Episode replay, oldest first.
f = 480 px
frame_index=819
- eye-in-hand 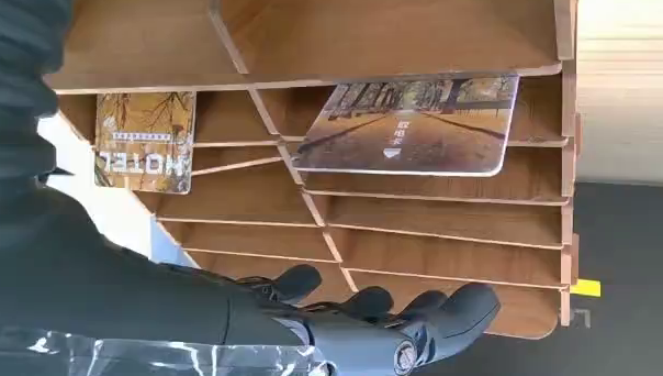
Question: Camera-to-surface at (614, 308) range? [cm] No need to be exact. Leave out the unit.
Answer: 28

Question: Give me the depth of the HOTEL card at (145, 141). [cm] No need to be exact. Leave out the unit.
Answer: 21

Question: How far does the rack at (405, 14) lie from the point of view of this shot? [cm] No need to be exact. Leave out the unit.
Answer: 14

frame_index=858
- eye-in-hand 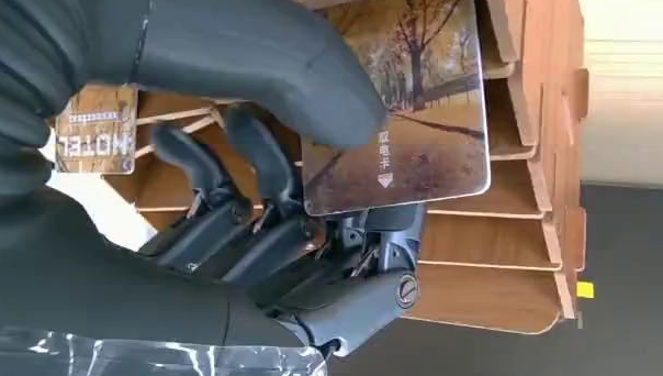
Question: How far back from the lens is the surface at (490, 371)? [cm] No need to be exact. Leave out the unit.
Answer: 27

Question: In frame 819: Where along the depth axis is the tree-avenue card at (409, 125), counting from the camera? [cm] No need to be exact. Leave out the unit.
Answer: 12

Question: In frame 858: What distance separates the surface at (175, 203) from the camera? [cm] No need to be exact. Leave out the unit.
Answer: 24

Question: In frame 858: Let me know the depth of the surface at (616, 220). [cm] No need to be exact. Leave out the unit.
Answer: 33

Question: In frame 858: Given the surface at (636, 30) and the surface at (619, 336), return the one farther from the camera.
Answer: surface at (619, 336)

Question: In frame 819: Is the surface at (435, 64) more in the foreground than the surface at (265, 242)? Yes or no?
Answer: Yes

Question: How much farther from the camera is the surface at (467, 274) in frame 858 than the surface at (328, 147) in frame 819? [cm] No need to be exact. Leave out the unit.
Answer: 10

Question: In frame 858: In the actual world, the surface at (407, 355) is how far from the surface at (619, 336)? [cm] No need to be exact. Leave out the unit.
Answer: 13

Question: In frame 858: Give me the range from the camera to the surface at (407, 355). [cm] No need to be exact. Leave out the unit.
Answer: 29

